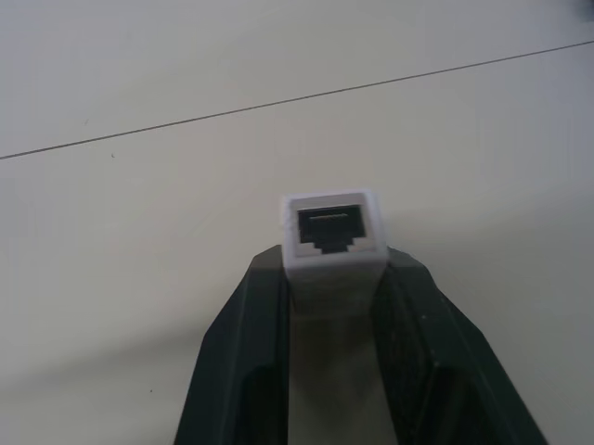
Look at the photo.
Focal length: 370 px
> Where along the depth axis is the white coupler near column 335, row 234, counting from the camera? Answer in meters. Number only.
0.077
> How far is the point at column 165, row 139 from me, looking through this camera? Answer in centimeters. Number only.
14.0
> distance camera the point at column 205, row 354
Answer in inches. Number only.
2.5
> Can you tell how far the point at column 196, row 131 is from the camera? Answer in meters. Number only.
0.141
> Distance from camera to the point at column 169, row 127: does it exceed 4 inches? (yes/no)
yes
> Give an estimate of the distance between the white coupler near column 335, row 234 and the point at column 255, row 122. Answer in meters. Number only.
0.081
